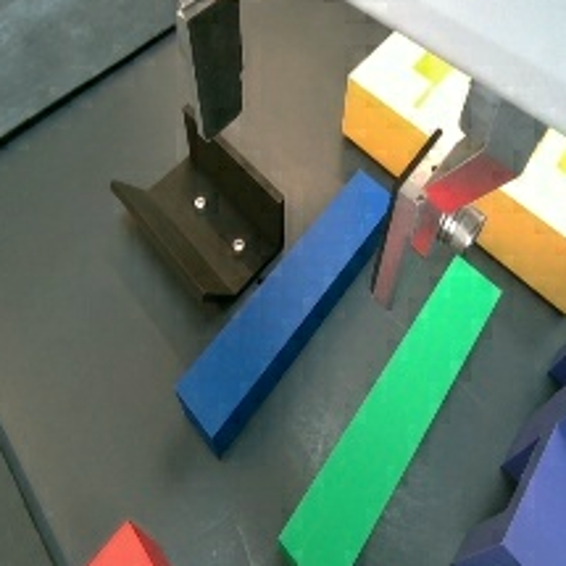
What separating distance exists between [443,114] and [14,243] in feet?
1.245

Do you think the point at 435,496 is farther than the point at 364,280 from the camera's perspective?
No

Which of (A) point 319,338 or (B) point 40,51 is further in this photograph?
(B) point 40,51

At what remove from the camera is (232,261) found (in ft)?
1.110

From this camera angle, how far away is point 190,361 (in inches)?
12.10

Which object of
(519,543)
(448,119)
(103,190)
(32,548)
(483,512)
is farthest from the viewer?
(103,190)

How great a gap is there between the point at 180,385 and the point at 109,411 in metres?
0.069

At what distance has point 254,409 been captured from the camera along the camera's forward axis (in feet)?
0.936

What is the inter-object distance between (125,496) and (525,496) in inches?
9.24

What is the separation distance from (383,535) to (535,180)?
0.228m

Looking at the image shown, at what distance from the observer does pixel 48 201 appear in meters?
0.371

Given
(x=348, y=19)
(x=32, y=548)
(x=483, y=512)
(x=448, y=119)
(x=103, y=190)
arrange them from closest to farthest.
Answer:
1. (x=32, y=548)
2. (x=483, y=512)
3. (x=448, y=119)
4. (x=103, y=190)
5. (x=348, y=19)

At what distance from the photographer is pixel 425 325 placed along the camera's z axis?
11.11 inches

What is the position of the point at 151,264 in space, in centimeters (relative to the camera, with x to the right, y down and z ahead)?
(-11.1, -1.2, 34.4)

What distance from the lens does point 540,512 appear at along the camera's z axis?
0.674 ft

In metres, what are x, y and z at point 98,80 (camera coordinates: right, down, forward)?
(-0.203, -0.168, 0.444)

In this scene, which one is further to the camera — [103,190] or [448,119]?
[103,190]

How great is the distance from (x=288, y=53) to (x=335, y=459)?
0.355 meters

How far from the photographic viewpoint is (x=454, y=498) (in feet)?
0.888

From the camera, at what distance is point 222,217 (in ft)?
1.171

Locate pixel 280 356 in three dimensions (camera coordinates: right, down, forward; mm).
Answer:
(-2, 37, 279)

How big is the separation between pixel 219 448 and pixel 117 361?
99 mm

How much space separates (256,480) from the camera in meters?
0.273
